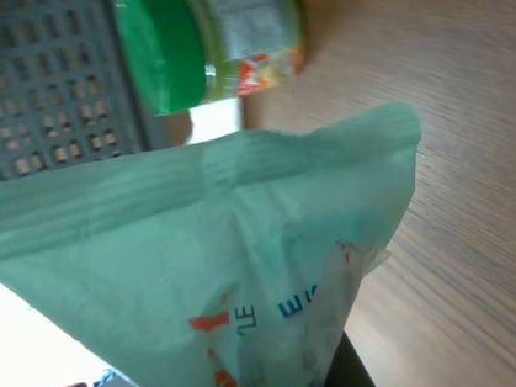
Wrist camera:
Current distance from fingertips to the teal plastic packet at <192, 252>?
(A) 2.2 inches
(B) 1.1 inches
B
